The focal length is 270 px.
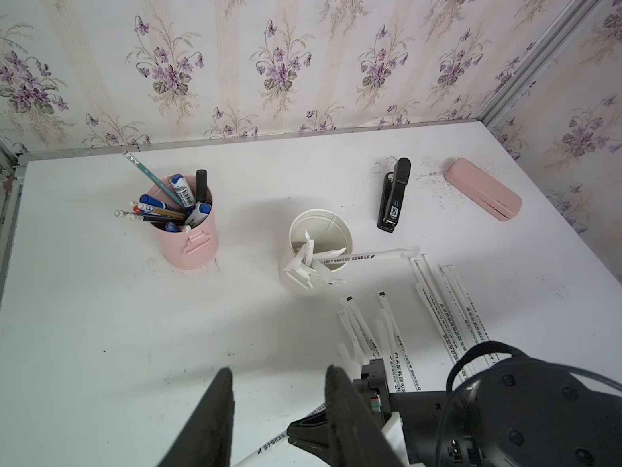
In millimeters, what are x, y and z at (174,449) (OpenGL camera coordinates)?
(-31, -46, -60)

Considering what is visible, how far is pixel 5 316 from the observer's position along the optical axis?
33.4 centimetres

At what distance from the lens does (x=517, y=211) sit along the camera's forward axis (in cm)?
63.2

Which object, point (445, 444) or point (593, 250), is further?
point (593, 250)

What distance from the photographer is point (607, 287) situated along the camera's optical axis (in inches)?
24.53

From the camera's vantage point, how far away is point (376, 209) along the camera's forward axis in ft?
1.91

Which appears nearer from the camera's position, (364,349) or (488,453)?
(488,453)

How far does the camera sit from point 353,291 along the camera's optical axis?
48.0cm

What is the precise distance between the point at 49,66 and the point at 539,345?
92.5 cm

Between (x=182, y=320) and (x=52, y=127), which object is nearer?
(x=182, y=320)

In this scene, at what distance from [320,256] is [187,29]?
40.9 centimetres

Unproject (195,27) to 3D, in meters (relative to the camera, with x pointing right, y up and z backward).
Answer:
(-0.192, 0.319, -0.424)

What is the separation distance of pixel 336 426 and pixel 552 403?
0.16m

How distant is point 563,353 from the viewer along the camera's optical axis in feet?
1.71

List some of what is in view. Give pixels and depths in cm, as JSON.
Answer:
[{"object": "white storage container", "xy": [339, 236], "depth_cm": 41.7}, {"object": "pink pen cup", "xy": [188, 244], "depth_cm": 35.5}]

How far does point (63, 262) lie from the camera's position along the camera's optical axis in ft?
1.26

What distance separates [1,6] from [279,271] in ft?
1.69

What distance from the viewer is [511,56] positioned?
2.388 ft
